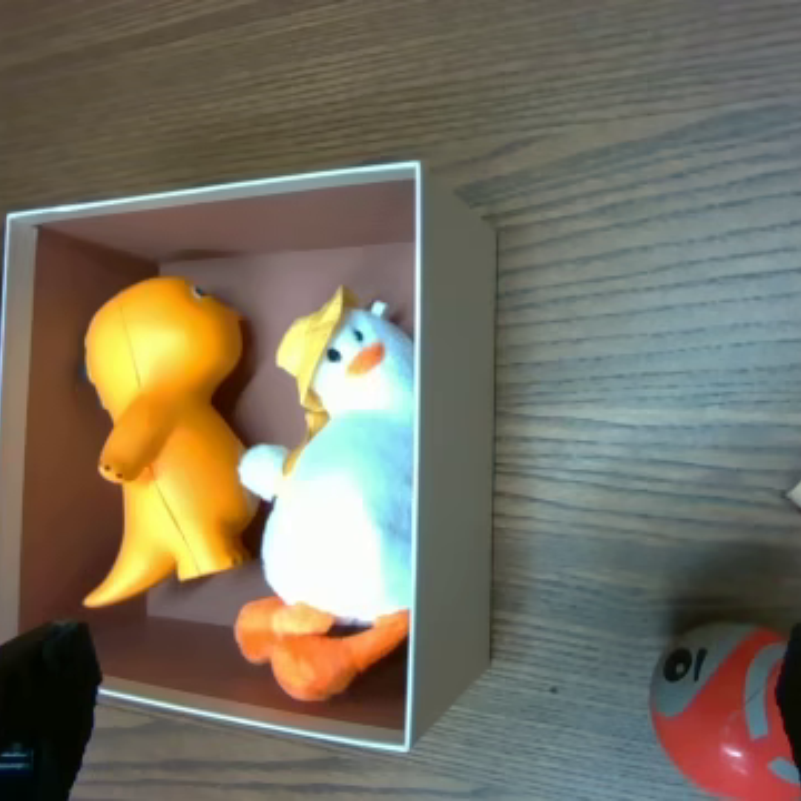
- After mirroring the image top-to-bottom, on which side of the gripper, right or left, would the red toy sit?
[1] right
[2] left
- 1
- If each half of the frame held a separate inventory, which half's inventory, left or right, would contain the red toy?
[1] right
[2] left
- 1
